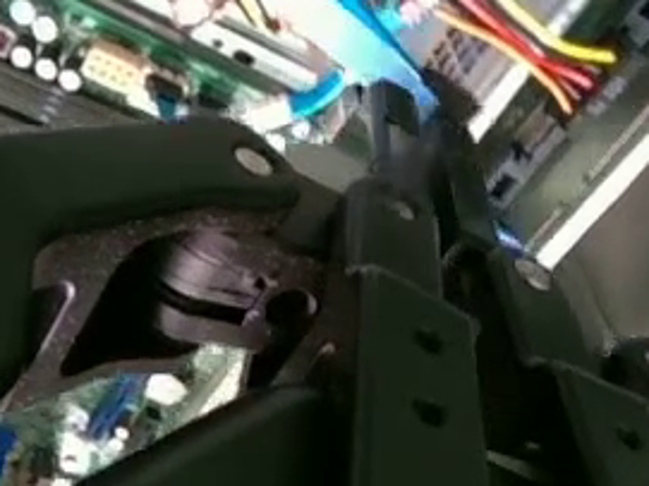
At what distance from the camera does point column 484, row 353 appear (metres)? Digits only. 0.117
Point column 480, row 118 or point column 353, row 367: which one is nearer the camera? point column 353, row 367
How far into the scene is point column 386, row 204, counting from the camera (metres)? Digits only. 0.126
